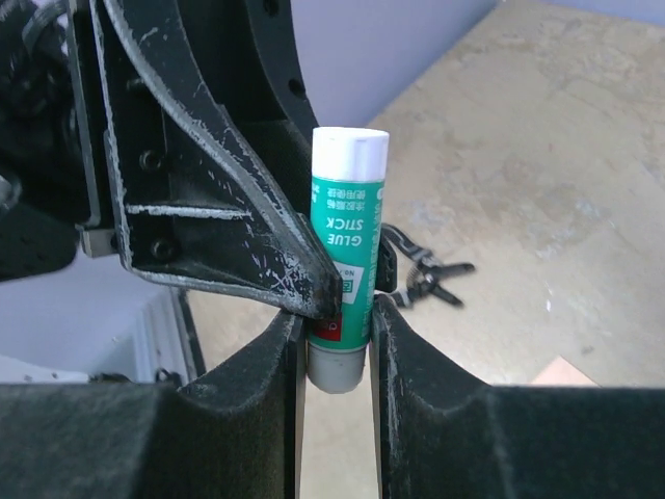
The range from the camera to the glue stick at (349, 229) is 117 mm.
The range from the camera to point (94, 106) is 151 mm.
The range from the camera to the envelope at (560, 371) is 375 mm.
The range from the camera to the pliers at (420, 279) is 503 mm.
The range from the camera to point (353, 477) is 431 mm.
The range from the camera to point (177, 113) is 127 mm.
